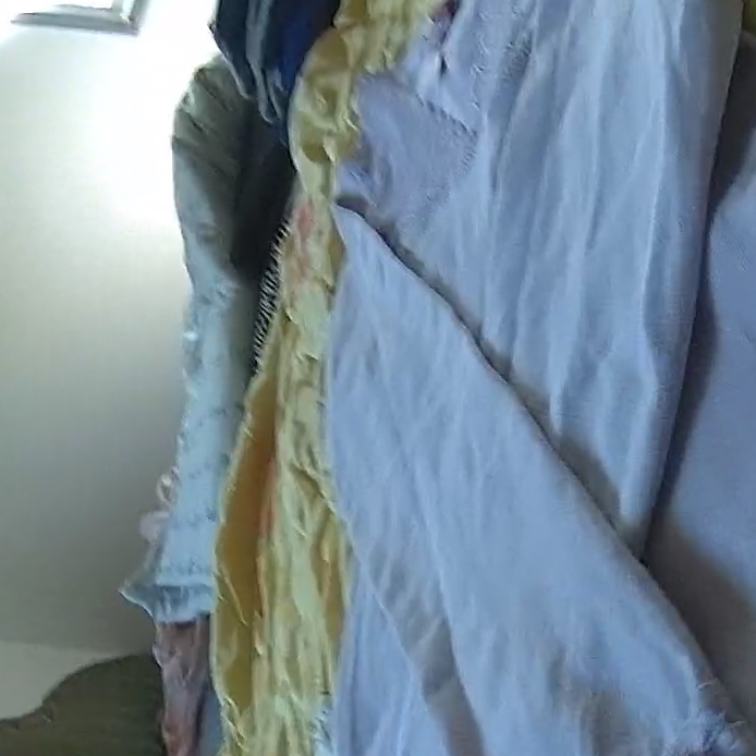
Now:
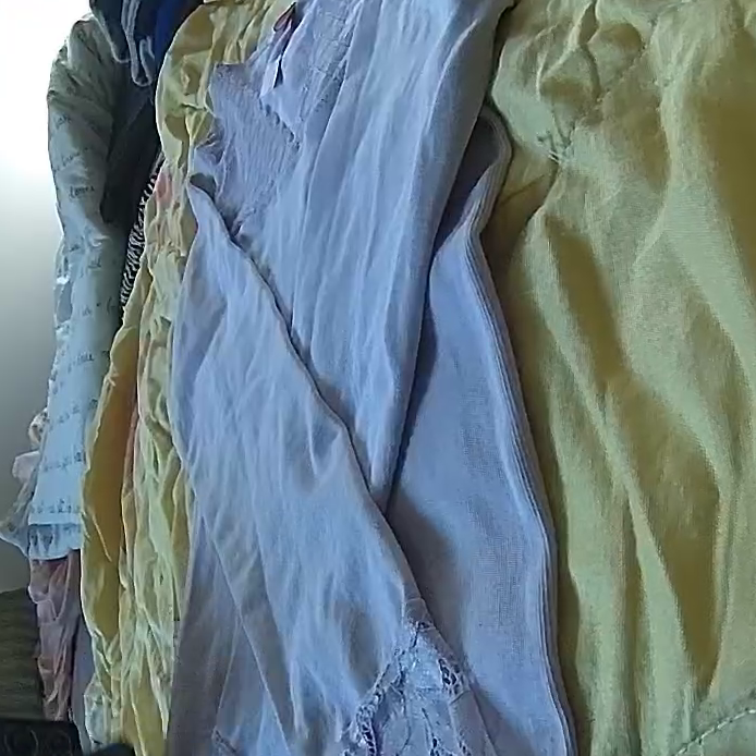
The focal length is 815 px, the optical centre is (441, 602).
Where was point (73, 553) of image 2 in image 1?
[203, 617]
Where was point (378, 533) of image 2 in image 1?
[638, 588]
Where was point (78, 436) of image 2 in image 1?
[211, 493]
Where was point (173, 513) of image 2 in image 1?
[324, 571]
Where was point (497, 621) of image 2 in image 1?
out of view
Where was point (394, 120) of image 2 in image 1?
[616, 71]
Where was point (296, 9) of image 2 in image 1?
out of view
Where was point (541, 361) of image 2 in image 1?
out of view
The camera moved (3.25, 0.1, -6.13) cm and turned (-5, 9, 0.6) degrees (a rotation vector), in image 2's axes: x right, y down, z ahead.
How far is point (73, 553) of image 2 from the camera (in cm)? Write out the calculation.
Match in image 1: (203, 617)
Lens distortion: too large to triangulate
Estimated depth ≈ 113.3 cm
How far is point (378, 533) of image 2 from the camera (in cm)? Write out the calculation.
Match in image 1: (638, 588)
Lens distortion: small
Without the rotation = (638, 588) rotated by (5, -9, -0.6) degrees = (507, 516)
Disparity in x = 507 - 378 = 129 px
Pixels from centre = 507 - 441 = 66 px
Depth = (focal length · move right - pixels from centre · move ahead) / disparity = (815 · 3.25 - 66 · (-6.13)) / 129 = (2648.75 - (-404.58)) / 129 = 3053.33 / 129 = 23.7 cm
